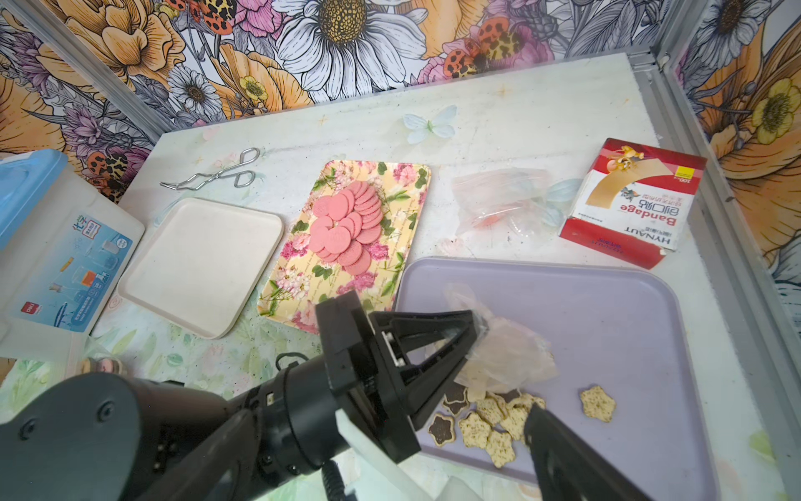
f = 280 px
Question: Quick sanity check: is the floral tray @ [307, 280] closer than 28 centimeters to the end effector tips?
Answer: no

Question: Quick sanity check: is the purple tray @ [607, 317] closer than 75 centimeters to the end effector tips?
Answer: yes

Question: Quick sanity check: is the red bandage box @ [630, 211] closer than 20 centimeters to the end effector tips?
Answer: no

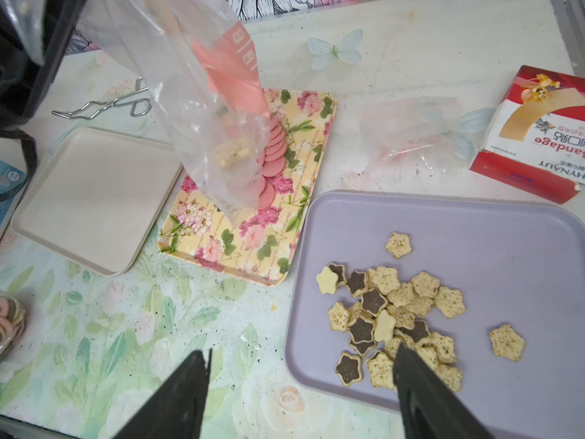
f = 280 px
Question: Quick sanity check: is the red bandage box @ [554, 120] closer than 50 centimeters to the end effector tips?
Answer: yes

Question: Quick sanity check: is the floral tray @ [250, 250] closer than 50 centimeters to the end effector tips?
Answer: yes

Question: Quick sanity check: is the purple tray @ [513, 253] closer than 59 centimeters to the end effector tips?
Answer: yes

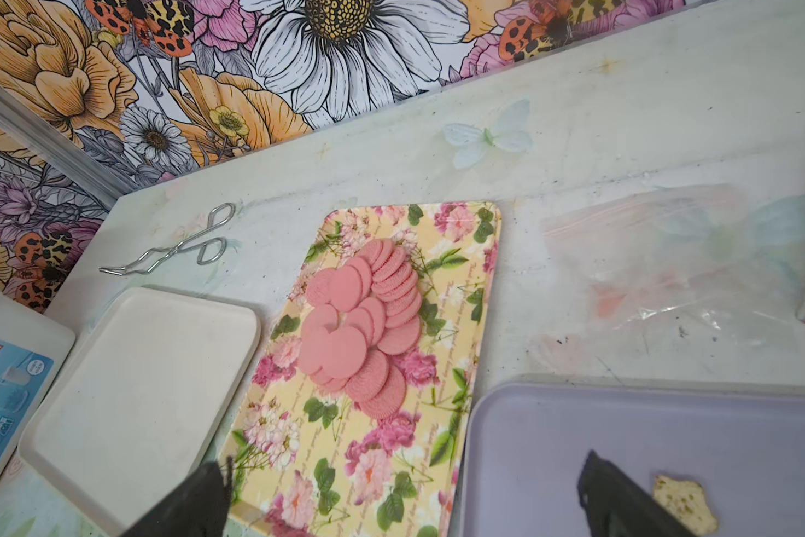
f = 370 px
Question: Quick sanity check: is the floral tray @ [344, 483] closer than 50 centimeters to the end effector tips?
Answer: yes

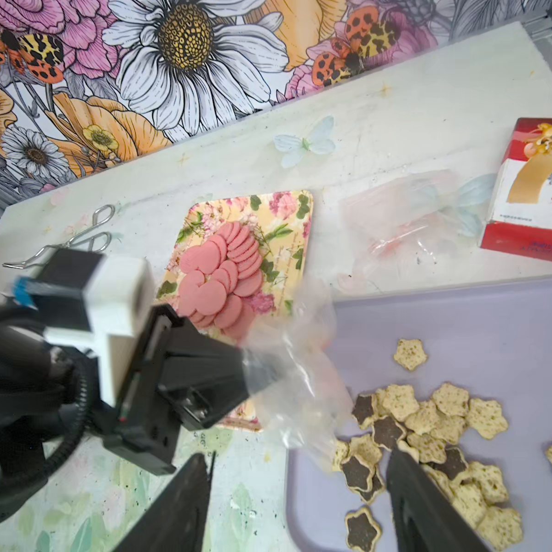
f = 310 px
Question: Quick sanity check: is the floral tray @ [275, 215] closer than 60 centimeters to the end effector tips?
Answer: yes

